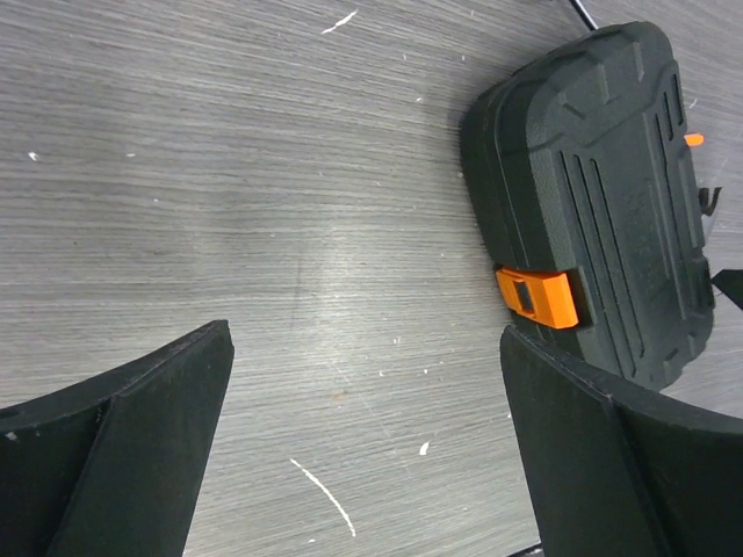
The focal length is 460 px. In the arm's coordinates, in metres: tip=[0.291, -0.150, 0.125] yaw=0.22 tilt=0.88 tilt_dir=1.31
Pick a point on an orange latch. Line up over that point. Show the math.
Orange latch: pixel (540, 296)
Where the gripper would land: (265, 288)
Offset right in the picture ≈ 0.152 m
Offset up in the picture ≈ -0.007 m
Picture right, in the arm's axes = (cos(yaw), sin(yaw)) = (cos(0.22), sin(0.22)) = (0.976, 0.218)
Picture up, in the arm's axes = (-sin(yaw), cos(yaw)) = (-0.218, 0.976)
Move = offset right · picture right + offset up · picture up = 0.152 · (0.976, 0.218) + (-0.007) · (-0.218, 0.976) = (0.150, 0.026) m
New position = tip + move = (0.291, -0.150) + (0.150, 0.026) = (0.441, -0.124) m
Distance to move = √(0.150² + 0.026²) = 0.152 m
Lined up before moving (within 0.02 m)? 0.152 ≥ 0.02, so no
